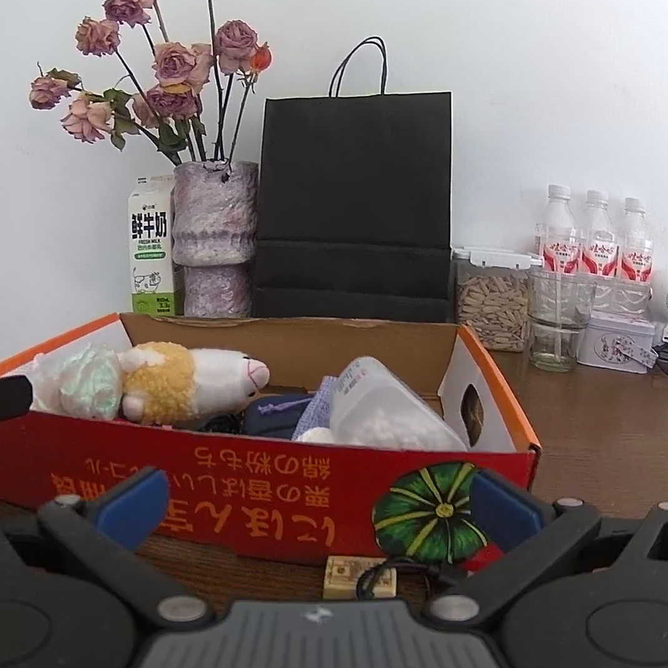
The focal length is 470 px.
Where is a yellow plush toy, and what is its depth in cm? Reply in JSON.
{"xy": [171, 383], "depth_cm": 29.6}
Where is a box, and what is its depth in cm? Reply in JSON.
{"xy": [269, 499], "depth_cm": 19.5}
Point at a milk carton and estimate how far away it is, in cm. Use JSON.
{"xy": [151, 216], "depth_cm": 64.3}
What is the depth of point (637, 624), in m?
0.044
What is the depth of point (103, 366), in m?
0.277
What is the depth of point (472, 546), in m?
0.190
